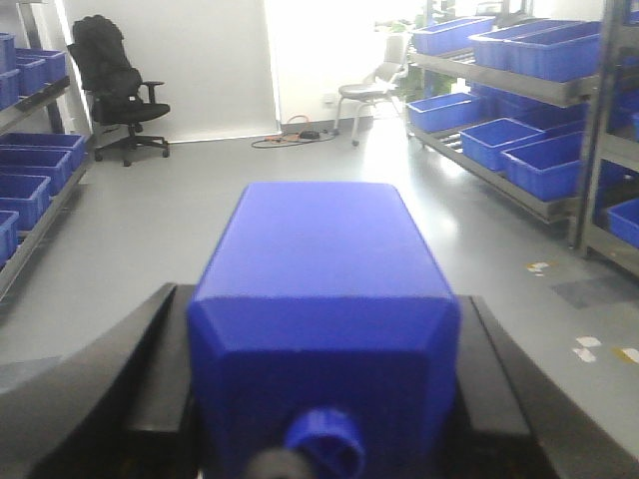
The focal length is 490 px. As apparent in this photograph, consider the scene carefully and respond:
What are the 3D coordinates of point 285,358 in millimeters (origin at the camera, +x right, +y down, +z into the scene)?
(-3, 20, 70)

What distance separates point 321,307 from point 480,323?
0.038 m

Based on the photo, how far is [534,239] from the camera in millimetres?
2332

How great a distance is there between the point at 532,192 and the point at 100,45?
3.105 m

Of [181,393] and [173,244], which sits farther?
[173,244]

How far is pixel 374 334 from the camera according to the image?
0.072 metres

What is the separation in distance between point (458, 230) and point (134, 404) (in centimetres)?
250.4

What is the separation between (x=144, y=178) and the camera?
11.249 ft

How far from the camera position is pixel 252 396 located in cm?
7.2

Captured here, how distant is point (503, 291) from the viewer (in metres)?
1.951

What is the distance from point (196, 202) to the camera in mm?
2985

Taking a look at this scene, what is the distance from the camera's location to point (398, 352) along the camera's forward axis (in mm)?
69

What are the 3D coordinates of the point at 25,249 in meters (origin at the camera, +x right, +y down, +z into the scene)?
(-1.188, 0.140, 2.090)

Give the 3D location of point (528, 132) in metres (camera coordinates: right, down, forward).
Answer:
(1.180, -0.452, 2.646)

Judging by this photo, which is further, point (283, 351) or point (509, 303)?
point (509, 303)

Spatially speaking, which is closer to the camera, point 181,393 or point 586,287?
point 181,393

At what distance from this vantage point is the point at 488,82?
249.8 cm

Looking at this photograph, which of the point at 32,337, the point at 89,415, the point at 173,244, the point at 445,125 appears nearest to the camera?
the point at 89,415

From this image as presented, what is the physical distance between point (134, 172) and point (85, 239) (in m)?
1.080

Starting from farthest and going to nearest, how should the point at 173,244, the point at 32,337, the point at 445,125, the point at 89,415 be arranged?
the point at 445,125 → the point at 173,244 → the point at 32,337 → the point at 89,415

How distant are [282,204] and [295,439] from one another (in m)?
0.055

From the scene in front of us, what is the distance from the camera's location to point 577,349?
64.15 inches
